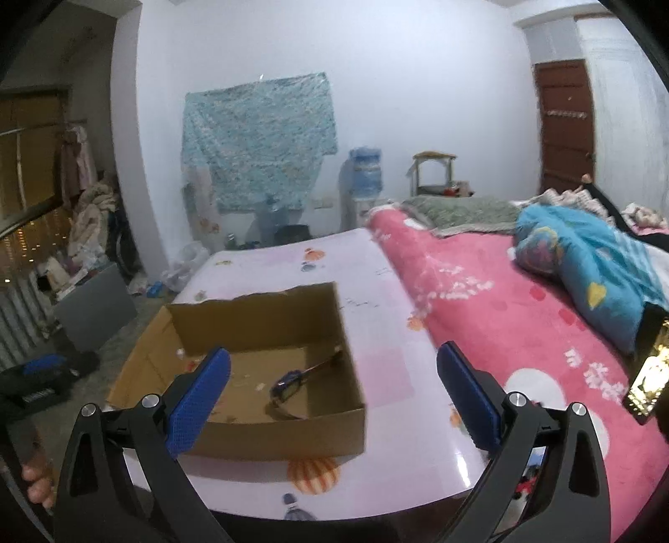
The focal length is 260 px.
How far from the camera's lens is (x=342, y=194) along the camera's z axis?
2.143m

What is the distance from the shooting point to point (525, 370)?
0.264 meters

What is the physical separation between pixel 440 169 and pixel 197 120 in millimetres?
2187

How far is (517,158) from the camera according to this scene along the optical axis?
2031mm

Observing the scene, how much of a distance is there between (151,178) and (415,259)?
5.962 ft

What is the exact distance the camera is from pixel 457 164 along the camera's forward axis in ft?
6.737

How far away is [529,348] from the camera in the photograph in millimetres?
297

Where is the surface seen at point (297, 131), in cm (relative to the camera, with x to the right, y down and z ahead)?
(-27.9, -116.7, 183.4)

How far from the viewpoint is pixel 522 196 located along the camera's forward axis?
2240 mm

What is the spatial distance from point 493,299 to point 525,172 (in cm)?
278.7

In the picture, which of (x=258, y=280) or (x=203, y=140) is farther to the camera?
(x=203, y=140)

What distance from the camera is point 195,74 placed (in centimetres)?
145.1

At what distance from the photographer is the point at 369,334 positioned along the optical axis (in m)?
0.428

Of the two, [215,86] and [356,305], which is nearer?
[356,305]

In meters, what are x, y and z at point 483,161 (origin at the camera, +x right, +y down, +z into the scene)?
(1.502, -1.133, 2.044)

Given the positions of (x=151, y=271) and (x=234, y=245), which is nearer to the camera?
(x=151, y=271)

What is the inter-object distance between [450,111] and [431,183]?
751mm
